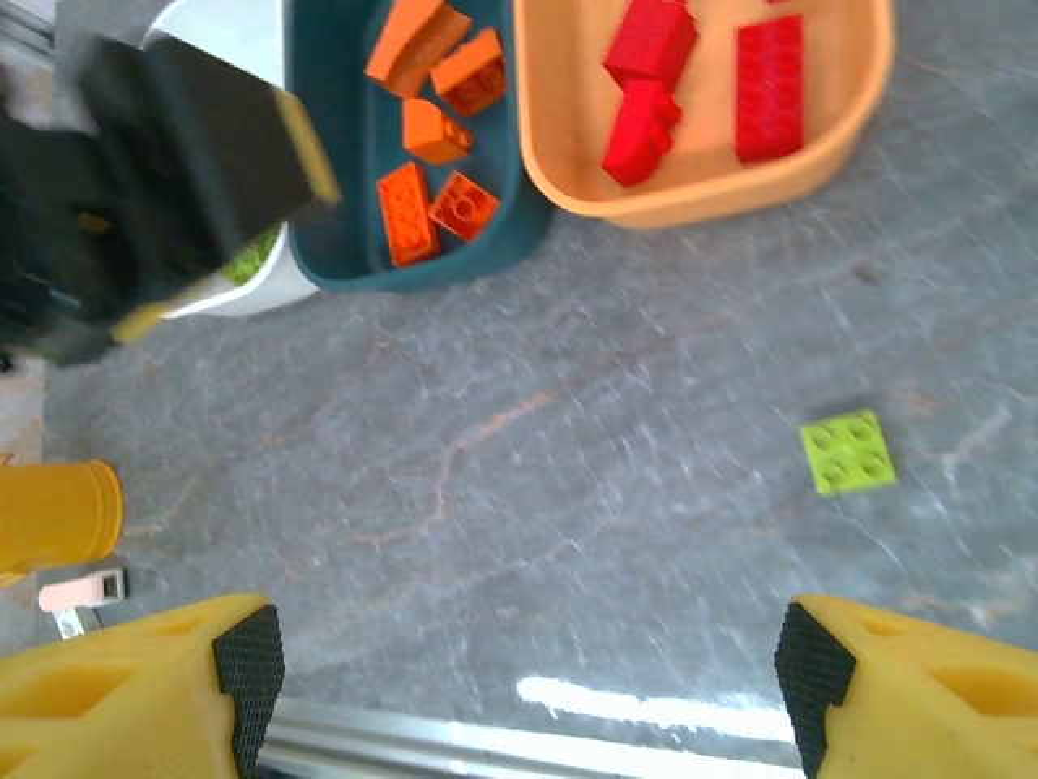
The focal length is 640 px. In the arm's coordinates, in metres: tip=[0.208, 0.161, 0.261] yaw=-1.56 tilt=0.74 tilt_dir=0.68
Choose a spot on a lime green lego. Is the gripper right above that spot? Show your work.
Lime green lego: pixel (847, 451)
Going straight down, the gripper lands at: (777, 502)
Offset right in the image ≈ 0.033 m
Offset up in the image ≈ 0.025 m
Image right, in the arm's axes = (cos(yaw), sin(yaw)) = (cos(-1.56), sin(-1.56)) = (0.011, -1.000)
Image up, in the arm's axes = (-sin(yaw), cos(yaw)) = (1.000, 0.011)
Move = offset right * image right + offset up * image up = 0.033 * (0.011, -1.000) + 0.025 * (1.000, 0.011) = (0.025, -0.033) m
New position = tip + move = (0.208, 0.161) + (0.025, -0.033) = (0.233, 0.128) m
Distance to move = sqrt(0.025^2 + (-0.033)^2) = 0.041 m
Lined up (within 0.02 m)? 0.041 >= 0.02, so no
